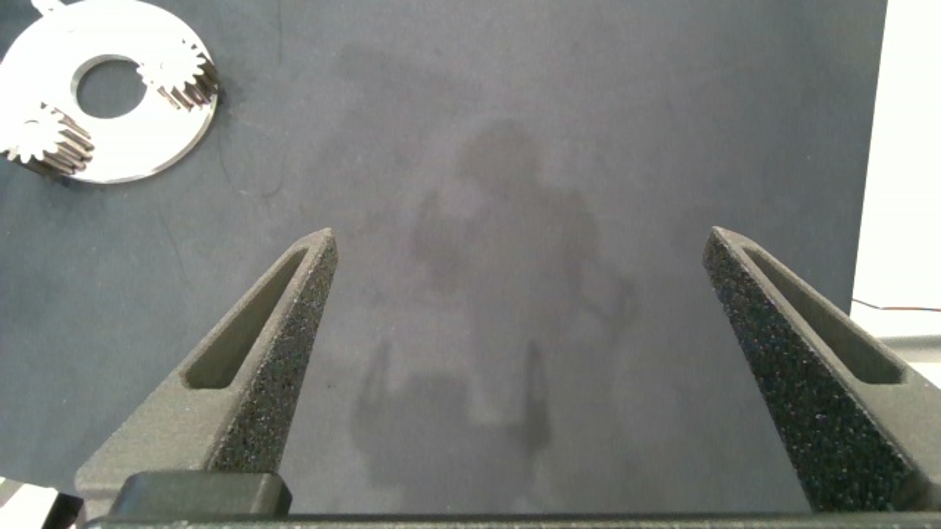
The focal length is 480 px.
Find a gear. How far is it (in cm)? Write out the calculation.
Location: (181, 74)
Opposite edges: (159, 93), (210, 61)
Size in the image = √((210 - 159)² + (93 - 61)²) = 60 px
Actual size ≈ 3.9 cm
Depth = focal length × actual size / size in the image = 480 × 3.9 / 60 = 31.2 cm
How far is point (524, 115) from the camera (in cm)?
37.1
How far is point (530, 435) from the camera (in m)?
0.327
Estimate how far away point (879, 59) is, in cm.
42.0
